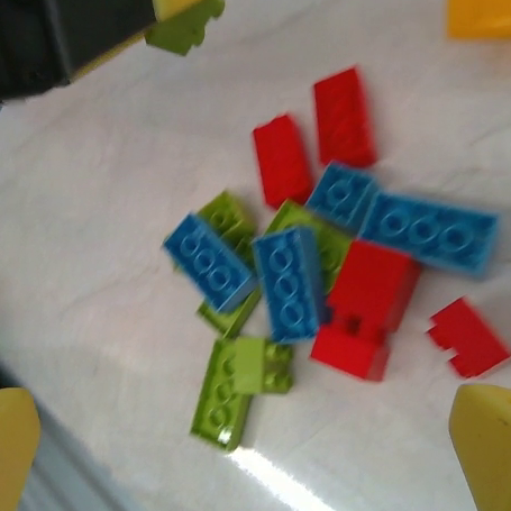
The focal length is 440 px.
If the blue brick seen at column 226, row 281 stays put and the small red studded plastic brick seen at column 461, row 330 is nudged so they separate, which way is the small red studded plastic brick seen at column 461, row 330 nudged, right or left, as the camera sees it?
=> right
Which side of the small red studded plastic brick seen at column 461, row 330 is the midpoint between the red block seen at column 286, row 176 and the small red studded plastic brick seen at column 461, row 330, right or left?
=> left
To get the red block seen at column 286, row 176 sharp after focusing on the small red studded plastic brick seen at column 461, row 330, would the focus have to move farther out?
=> yes
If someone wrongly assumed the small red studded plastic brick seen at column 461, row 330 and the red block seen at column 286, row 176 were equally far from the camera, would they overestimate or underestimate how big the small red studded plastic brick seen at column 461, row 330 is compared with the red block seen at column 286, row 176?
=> overestimate
